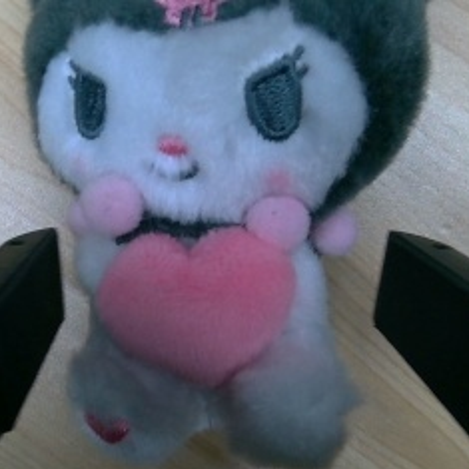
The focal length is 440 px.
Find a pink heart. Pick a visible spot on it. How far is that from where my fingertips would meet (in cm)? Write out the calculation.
Where the fingertips would meet: pixel (217, 264), depth ≈ 11.2 cm
Pink heart: pixel (206, 240), depth ≈ 6.6 cm
Forward = object depth - fingertip depth = 6.6 - 11.2 = -4.6 cm
Right of the fingertips ≈ -0.5 cm
Down from the fingertips ≈ -0.6 cm
Total distance = √(forward² + right² + down²) = √((-4.6)² + (-0.5)² + (-0.6)²) = 4.7 cm
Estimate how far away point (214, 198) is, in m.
0.068
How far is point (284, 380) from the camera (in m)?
0.062
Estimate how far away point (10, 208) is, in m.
0.115
